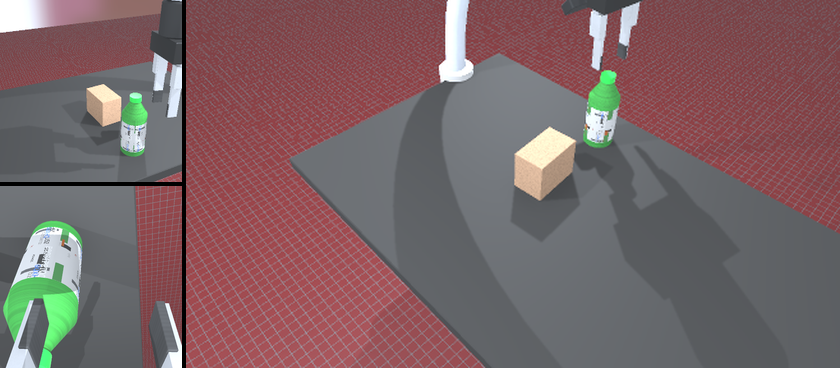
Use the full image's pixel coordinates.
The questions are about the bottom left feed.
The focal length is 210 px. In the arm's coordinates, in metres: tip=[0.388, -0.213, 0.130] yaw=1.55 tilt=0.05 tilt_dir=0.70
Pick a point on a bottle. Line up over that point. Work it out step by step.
Bottle: at (49, 282)
Spot straight below the gripper: (97, 206)
Gap right in the picture ≈ -0.041 m
Gap up in the picture ≈ -0.019 m
Picture right, in the arm's axes = (cos(yaw), sin(yaw)) = (cos(1.55), sin(1.55)) = (0.021, 1.000)
Picture up, in the arm's axes = (-sin(yaw), cos(yaw)) = (-1.000, 0.021)
Move = gap right × picture right + gap up × picture up = -0.041 × (0.021, 1.000) + (-0.019) × (-1.000, 0.021) = (0.018, -0.041) m
Goal = tip + move = (0.388, -0.213) + (0.018, -0.041) = (0.406, -0.254) m
Distance to move = √(0.018² + (-0.041)²) = 0.045 m
Lined up before moving (within 0.02 m)? 0.045 ≥ 0.02, so no
